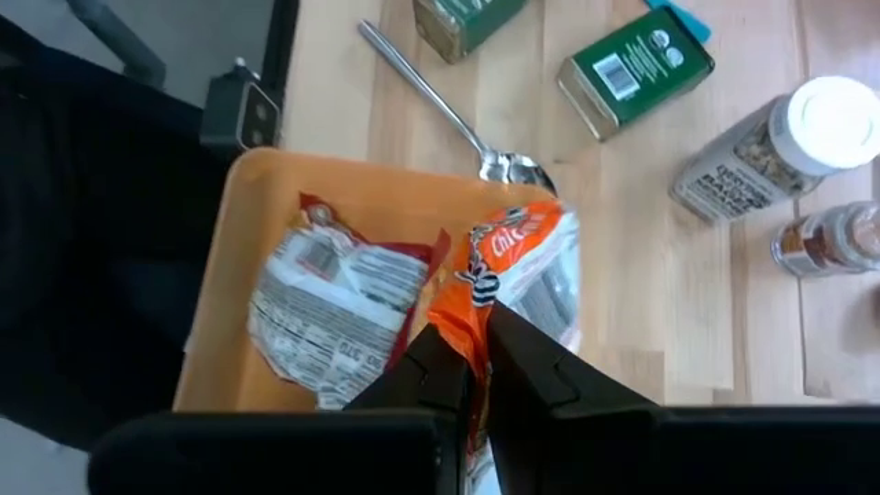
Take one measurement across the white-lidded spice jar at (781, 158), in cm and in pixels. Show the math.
Actual size ≈ 4.8 cm
Edges: (758, 111), (800, 196)
Size in pixels = √((800 - 758)² + (196 - 111)²) = 95 px
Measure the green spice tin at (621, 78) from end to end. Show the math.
Actual size ≈ 8.7 cm
Edges: (574, 106), (692, 37)
Size in pixels = √((692 - 574)² + (106 - 37)²) = 137 px
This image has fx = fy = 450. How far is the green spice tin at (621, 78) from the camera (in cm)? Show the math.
Depth = focal length · actual size / size in pixels = 450 · 8.7 / 137 = 28.6 cm
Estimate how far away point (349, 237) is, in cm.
25.7
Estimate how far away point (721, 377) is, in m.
0.283
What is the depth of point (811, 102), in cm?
20.5
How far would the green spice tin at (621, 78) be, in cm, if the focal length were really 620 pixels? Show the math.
Depth = focal length · actual size / size in pixels = 620 · 8.7 / 137 = 39.4 cm
